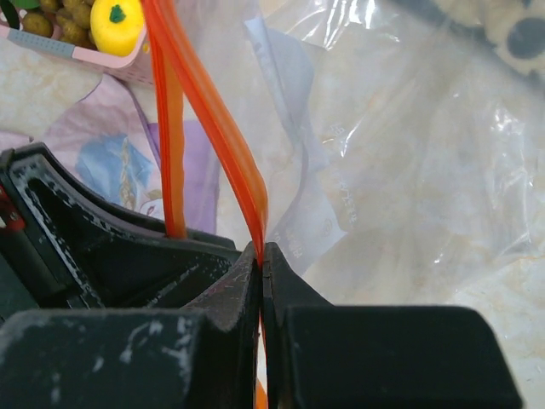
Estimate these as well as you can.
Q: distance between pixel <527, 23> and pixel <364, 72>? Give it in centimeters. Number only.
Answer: 12.7
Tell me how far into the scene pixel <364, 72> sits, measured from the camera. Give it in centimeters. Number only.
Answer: 32.3
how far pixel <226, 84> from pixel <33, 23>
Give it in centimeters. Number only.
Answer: 21.3
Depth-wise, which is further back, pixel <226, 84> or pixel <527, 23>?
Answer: pixel <226, 84>
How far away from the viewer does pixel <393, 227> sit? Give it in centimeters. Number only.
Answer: 30.1
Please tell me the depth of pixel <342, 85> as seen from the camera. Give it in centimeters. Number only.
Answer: 32.6
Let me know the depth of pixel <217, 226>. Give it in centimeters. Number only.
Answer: 33.6
